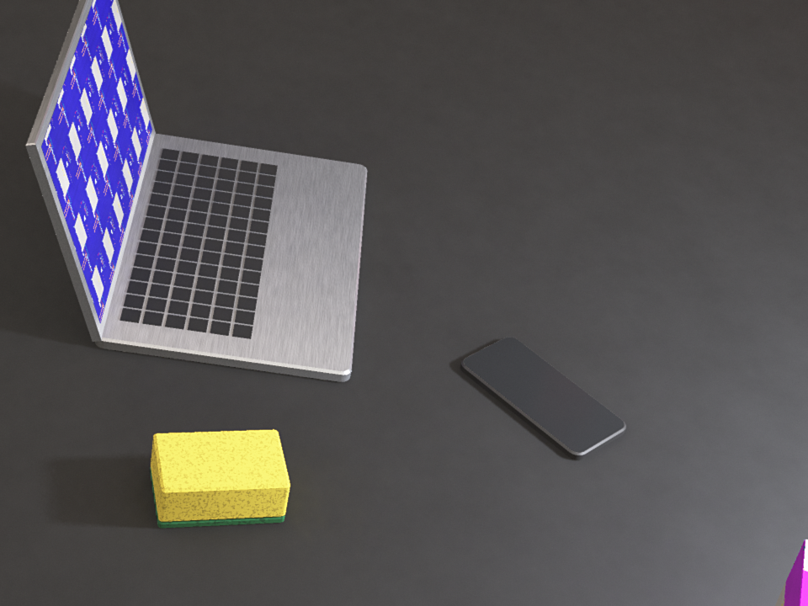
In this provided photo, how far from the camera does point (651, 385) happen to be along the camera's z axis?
150.1 cm

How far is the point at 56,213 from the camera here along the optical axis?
133.4 centimetres

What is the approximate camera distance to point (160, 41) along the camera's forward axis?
1817 mm

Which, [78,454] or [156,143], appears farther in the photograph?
[156,143]

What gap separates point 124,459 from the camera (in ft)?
4.345

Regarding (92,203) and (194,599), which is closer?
(194,599)

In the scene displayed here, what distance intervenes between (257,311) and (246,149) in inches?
9.80

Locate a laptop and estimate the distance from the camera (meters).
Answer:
(192,224), 1.553 meters

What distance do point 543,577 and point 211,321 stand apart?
366mm

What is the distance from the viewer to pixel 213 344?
1429mm

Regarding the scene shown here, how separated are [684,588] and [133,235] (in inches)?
22.78

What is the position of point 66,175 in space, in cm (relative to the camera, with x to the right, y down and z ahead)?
(-26.9, -10.2, 136.3)

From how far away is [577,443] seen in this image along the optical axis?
1413mm

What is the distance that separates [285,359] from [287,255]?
0.474 feet

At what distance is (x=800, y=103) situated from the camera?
1939mm

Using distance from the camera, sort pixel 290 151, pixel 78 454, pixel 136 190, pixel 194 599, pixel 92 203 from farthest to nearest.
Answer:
pixel 290 151, pixel 136 190, pixel 92 203, pixel 78 454, pixel 194 599

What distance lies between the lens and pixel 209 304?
4.820 feet

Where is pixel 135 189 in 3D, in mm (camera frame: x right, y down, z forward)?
(-246, -104, 1566)
